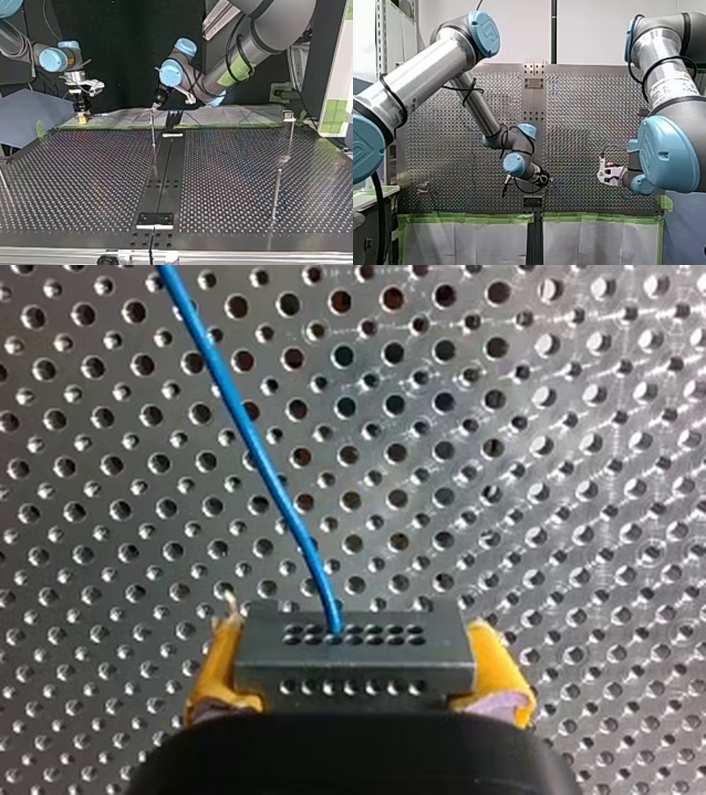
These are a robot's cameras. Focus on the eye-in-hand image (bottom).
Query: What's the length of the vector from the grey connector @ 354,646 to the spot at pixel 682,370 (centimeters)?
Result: 21.5
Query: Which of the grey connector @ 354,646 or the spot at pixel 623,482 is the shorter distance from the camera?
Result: grey connector @ 354,646
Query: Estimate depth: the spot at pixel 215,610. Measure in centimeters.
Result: 30.7
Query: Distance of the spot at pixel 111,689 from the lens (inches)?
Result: 12.7
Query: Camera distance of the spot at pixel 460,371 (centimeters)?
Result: 26.9
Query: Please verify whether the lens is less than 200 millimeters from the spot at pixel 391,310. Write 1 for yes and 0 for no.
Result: 0
